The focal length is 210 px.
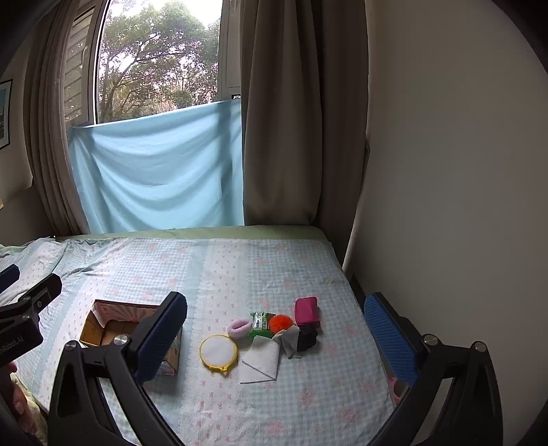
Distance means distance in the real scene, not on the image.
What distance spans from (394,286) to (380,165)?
48.0 centimetres

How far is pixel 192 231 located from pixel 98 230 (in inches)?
37.62

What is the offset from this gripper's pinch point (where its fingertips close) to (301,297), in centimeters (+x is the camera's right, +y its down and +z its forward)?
(9.0, 17.6, 55.7)

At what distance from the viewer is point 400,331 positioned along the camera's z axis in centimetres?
7.6

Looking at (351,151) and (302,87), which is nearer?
(302,87)

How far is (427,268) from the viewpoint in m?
0.508

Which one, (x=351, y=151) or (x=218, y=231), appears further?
(x=218, y=231)

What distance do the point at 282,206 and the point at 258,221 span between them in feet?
0.533

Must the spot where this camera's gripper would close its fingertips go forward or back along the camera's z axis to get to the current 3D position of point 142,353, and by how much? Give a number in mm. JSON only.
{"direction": "back", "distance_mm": 65}

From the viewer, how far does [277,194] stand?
975mm

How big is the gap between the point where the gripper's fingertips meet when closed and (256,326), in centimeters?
46.9

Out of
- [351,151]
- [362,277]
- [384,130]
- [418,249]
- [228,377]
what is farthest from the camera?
[362,277]

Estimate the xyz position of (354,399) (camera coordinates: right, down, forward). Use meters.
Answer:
(0.201, 0.413, 0.378)

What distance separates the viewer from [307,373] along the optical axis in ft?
1.511

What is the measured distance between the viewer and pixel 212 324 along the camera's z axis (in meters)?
0.592

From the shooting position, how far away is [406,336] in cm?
7.1

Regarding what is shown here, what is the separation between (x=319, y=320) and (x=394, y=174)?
0.578 meters

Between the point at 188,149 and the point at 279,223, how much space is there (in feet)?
2.136

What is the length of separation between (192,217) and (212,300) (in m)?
0.733

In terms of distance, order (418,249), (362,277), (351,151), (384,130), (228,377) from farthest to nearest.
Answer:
1. (362,277)
2. (351,151)
3. (384,130)
4. (418,249)
5. (228,377)

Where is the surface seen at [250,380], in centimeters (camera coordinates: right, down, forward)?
(-6.2, 37.4, 44.7)

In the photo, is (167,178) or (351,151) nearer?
(351,151)

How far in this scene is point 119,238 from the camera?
91.1cm

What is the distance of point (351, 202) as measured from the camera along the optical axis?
3.173ft

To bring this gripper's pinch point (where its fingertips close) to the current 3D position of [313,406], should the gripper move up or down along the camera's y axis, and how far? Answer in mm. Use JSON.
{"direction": "down", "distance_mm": 378}

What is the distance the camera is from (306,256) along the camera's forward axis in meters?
0.860

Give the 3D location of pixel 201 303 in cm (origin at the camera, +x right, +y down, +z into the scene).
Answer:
(-24.6, 23.1, 65.3)
